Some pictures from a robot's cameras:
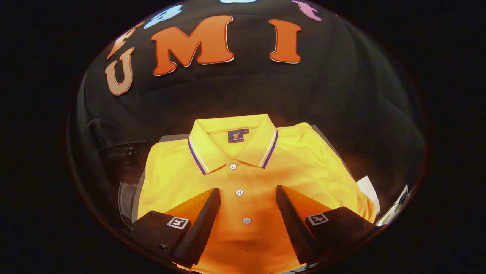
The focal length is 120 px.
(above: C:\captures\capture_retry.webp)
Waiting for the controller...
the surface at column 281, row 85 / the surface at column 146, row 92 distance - 68.4 cm
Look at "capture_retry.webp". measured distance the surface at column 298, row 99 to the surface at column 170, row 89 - 66.4 cm
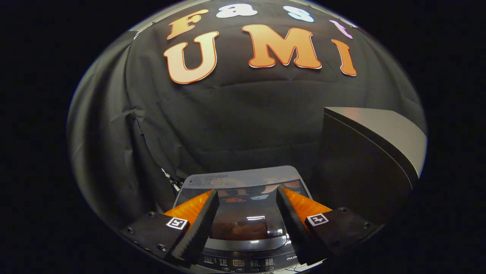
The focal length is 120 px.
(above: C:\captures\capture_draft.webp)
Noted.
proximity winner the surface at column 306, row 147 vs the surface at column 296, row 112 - The surface at column 296, row 112
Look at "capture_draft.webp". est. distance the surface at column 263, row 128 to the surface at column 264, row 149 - 13.9 cm
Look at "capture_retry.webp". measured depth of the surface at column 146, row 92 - 42.1 cm
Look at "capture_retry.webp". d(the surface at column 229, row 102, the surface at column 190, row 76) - 23.8 cm
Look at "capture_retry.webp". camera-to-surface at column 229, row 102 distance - 56.4 cm
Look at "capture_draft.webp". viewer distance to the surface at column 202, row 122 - 60.8 cm
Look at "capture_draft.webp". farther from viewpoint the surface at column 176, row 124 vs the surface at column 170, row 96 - The surface at column 176, row 124
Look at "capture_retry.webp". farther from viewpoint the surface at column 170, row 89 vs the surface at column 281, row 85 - The surface at column 281, row 85
